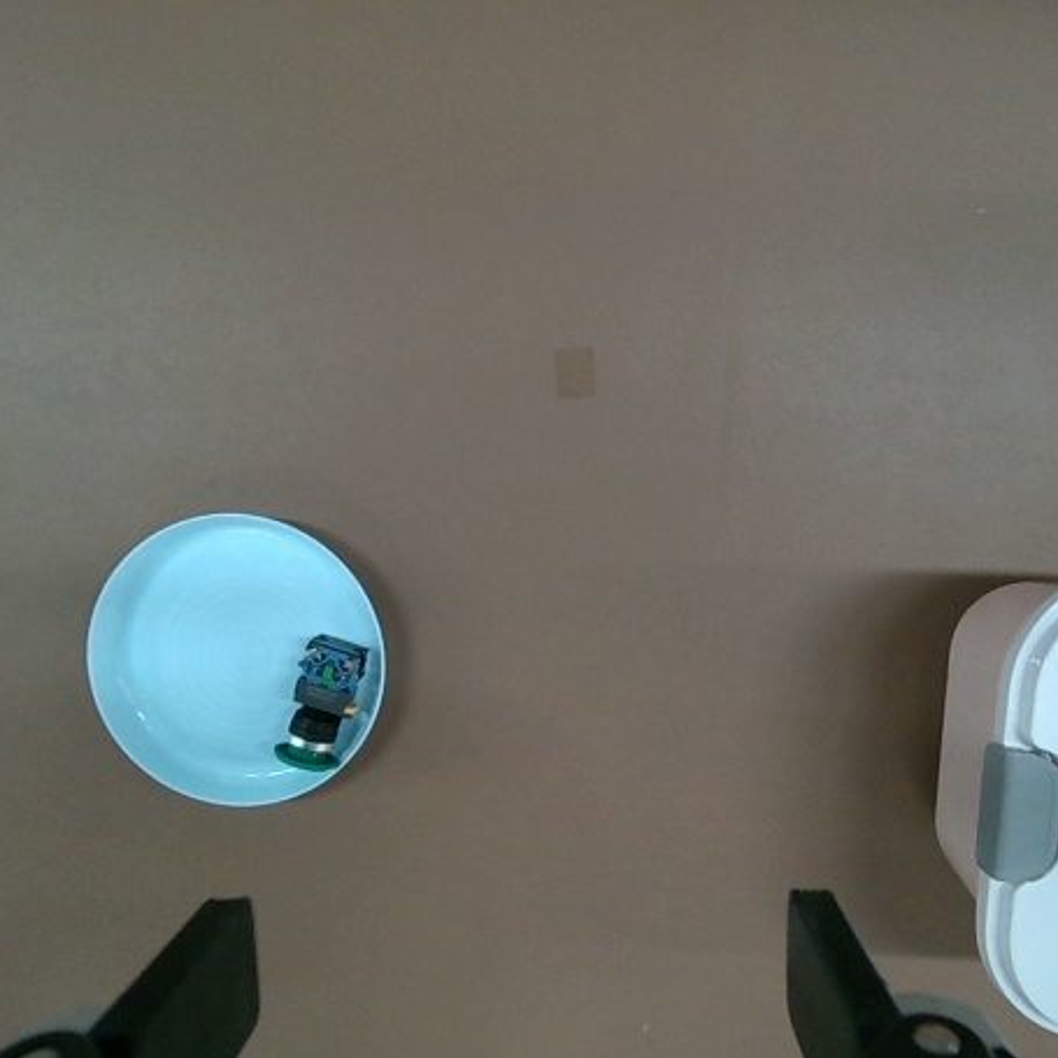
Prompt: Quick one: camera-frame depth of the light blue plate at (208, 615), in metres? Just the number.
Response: 0.570

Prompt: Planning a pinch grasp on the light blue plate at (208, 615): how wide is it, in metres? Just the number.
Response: 0.184

